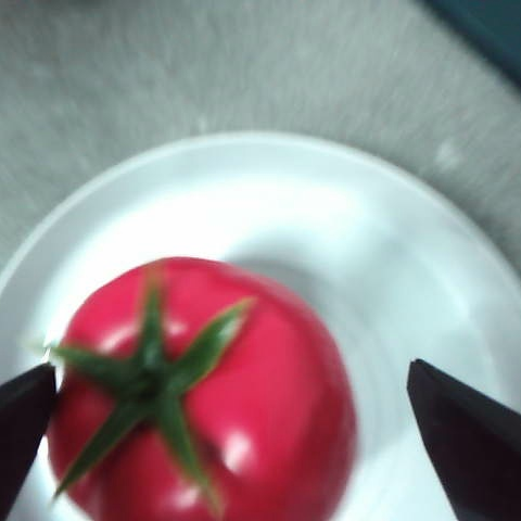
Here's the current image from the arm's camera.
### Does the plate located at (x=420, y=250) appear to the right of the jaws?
Yes

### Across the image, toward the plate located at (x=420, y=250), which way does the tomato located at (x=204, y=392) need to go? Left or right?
right

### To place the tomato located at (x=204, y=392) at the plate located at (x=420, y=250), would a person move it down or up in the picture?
up

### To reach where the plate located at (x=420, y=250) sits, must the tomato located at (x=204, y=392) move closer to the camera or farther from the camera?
farther

